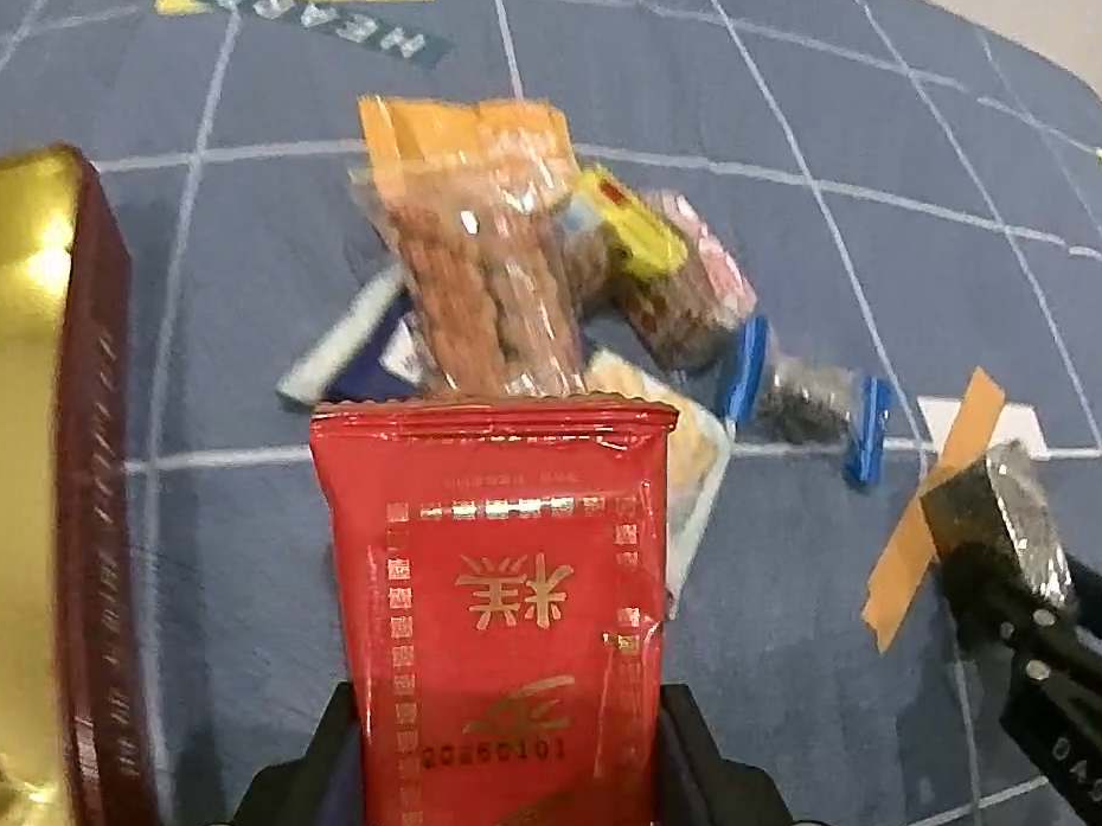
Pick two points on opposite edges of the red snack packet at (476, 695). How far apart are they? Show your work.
Actual size ≈ 4.5 cm
Endpoints: (360, 702), (659, 685)
Apparent size = √((659 − 360)² + (702 − 685)²) = 299 px
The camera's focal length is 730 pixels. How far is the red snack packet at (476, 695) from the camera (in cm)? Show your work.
Depth = focal length × actual size ÷ apparent size = 730 × 4.5 ÷ 299 = 11.0 cm
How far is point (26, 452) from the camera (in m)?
0.18
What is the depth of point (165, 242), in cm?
21.5
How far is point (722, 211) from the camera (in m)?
0.25
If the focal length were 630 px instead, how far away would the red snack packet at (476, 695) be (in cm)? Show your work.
Depth = focal length × actual size ÷ apparent size = 630 × 4.5 ÷ 299 = 9.5 cm
